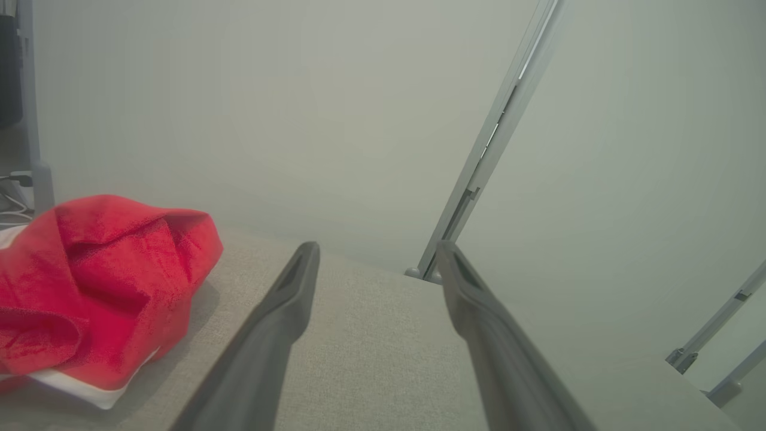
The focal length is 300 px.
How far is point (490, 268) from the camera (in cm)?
81.3
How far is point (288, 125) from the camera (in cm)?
63.8
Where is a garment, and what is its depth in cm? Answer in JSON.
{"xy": [108, 264], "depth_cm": 18.9}
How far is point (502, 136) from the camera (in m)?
0.684
